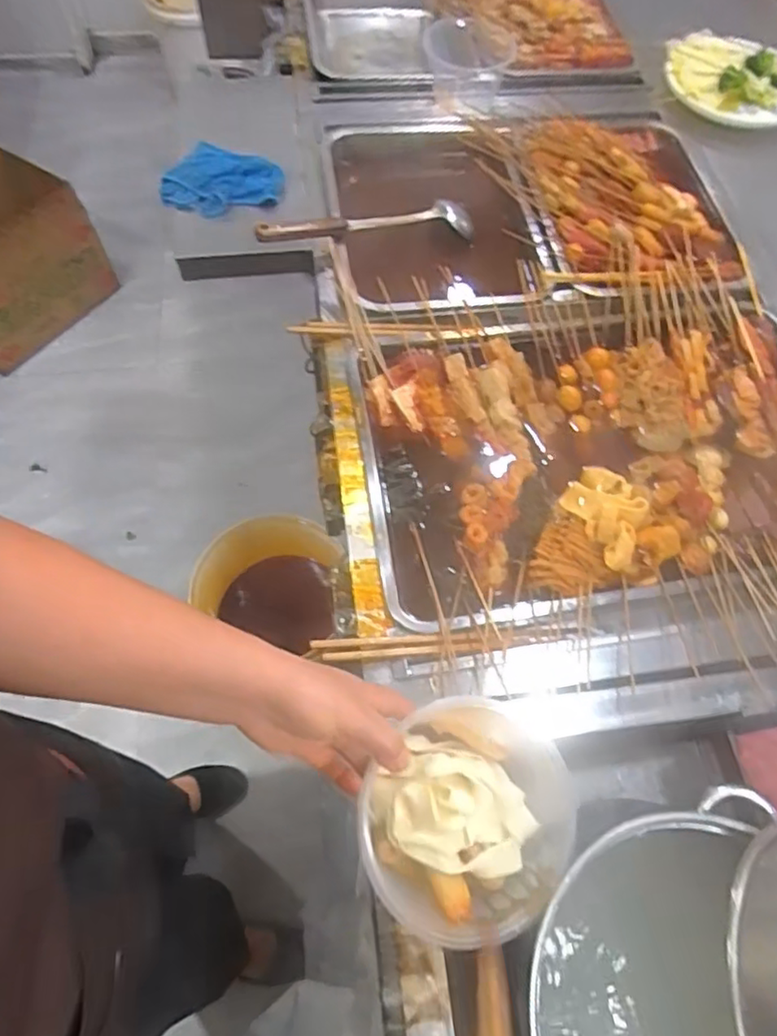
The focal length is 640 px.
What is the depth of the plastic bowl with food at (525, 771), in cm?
50.1
